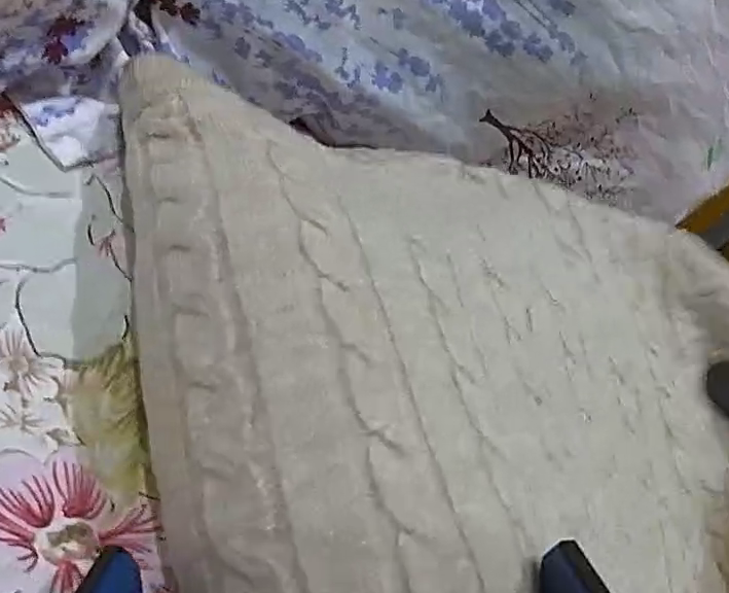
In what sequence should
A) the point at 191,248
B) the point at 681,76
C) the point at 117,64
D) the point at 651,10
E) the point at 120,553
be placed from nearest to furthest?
1. the point at 120,553
2. the point at 191,248
3. the point at 117,64
4. the point at 651,10
5. the point at 681,76

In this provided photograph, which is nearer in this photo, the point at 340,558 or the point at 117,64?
the point at 340,558

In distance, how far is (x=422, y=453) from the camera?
0.127 metres

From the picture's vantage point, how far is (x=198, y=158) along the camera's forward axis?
15.8cm

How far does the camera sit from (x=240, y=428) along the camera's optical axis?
11.9 cm

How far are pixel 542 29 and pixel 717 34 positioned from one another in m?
0.116

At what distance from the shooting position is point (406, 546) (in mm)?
112

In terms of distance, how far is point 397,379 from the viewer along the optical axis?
0.138 m

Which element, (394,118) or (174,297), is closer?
(174,297)

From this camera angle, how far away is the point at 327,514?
4.41 inches

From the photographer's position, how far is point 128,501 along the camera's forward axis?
13.1cm

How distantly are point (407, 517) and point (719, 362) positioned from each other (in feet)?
0.617

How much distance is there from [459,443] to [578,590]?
0.044m

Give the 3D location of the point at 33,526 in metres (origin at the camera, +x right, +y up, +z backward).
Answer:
(-0.069, -0.046, -0.113)

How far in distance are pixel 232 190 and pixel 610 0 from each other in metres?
0.208

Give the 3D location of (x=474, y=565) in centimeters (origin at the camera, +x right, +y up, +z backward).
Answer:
(2.2, -5.2, -11.5)

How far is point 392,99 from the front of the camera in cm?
26.6

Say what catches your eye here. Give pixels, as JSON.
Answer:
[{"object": "beige cable-knit sweater", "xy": [406, 423]}]
